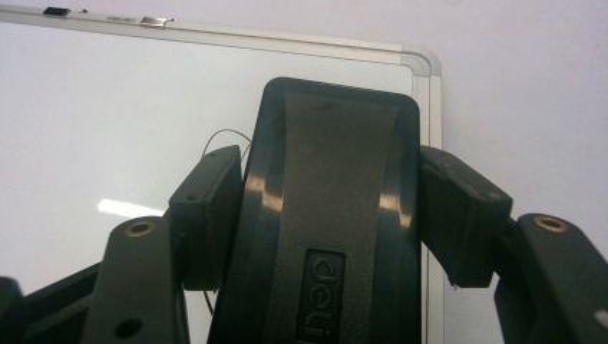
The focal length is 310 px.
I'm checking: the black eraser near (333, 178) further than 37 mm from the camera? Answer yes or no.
Yes

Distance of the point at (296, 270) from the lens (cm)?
Its depth is about 7.2 cm.

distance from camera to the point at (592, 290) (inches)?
Depth: 1.9 in.

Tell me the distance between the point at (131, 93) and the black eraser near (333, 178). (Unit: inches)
The distance is about 7.0 in.

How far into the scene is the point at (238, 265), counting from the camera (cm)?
Approximately 7.3 cm.

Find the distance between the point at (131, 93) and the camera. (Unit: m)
Close to 0.201 m.

